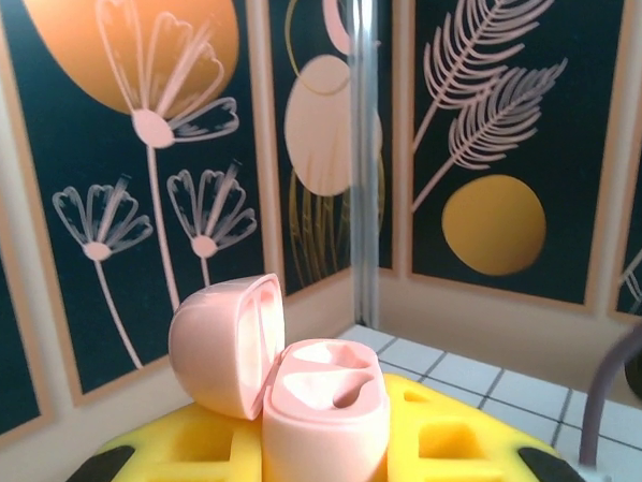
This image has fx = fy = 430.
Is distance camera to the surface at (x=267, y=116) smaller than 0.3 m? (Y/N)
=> N.
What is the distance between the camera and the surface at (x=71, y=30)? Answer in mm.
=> Somewhere near 432 mm.
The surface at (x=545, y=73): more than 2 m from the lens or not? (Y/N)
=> N.
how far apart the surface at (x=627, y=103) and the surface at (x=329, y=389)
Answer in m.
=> 0.708 m
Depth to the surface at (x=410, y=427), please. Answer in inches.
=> Looks like 2.8 in.
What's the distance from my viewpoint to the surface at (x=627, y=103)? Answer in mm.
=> Maybe 594 mm.
